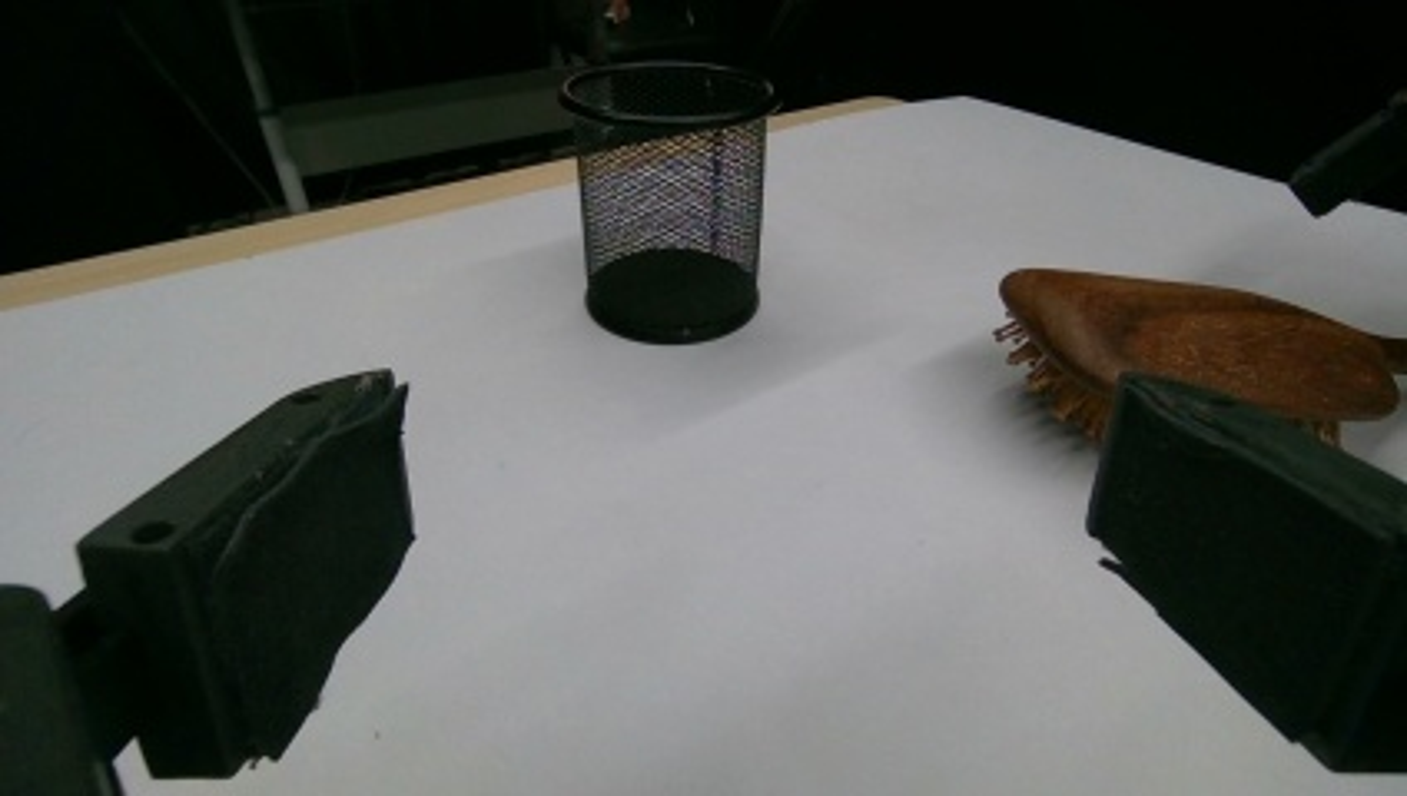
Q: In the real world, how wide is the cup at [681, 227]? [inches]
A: 2.9 in
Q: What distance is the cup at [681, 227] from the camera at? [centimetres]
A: 28.6 cm
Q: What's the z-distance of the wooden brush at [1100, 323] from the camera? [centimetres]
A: 24.4 cm
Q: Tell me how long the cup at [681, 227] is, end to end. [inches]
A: 5.0 in
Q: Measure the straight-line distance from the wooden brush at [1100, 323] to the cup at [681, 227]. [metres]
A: 0.156 m
